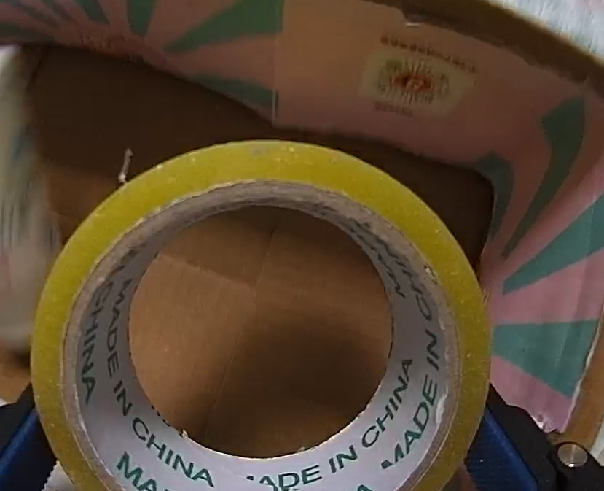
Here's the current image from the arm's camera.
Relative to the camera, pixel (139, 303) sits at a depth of 0.174 meters.
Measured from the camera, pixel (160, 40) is 0.140 meters away.
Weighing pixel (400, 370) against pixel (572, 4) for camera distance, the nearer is pixel (400, 370).
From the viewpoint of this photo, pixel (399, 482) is 0.087 meters away.
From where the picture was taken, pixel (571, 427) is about 0.087 meters away.
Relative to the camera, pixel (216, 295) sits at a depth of 0.174 meters.
